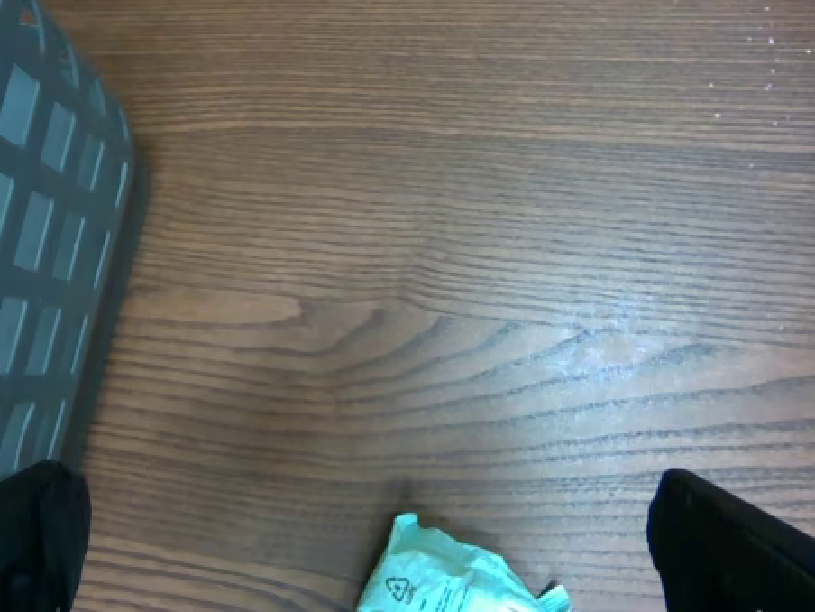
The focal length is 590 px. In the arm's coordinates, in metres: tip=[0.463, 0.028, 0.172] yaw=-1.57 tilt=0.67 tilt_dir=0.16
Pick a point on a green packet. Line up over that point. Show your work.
Green packet: at (437, 574)
Where the gripper would land: (407, 439)
Error right in the picture ~ 0.013 m
Error up in the picture ~ -0.051 m
Picture right, in the arm's axes = (cos(yaw), sin(yaw)) = (cos(-1.57), sin(-1.57)) = (0.001, -1.000)
Picture up, in the arm's axes = (-sin(yaw), cos(yaw)) = (1.000, 0.001)
Move = error right * picture right + error up * picture up = 0.013 * (0.001, -1.000) + (-0.051) * (1.000, 0.001) = (-0.051, -0.013) m
Target = tip + move = (0.463, 0.028) + (-0.051, -0.013) = (0.412, 0.015) m
Length of the move = sqrt((-0.051)**2 + (-0.013)**2) = 0.053 m
Already lined up (within 0.02 m)? 0.053 >= 0.02, so no
